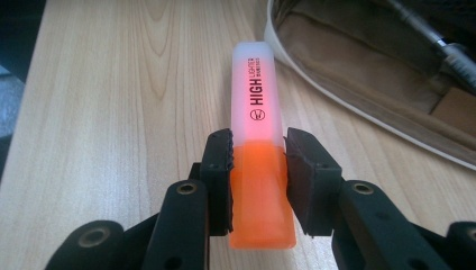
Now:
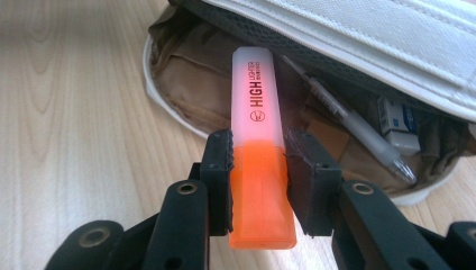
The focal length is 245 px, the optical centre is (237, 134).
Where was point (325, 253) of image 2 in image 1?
hidden
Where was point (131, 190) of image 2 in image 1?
hidden
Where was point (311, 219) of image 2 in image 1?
on the gripper
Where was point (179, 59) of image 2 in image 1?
[297, 16]
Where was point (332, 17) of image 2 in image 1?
out of view
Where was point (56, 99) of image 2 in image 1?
[172, 45]
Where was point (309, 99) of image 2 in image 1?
[444, 68]
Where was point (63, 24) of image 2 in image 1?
out of view
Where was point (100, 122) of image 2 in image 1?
[214, 69]
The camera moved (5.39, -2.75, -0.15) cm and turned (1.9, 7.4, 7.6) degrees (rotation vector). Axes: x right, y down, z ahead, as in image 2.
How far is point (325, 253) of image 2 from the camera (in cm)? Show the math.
Same point in image 1: hidden, so can't triangulate
Depth by eye: about 13.9 cm
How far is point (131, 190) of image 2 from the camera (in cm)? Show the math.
Same point in image 1: hidden, so can't triangulate
Depth by eye: about 15.3 cm
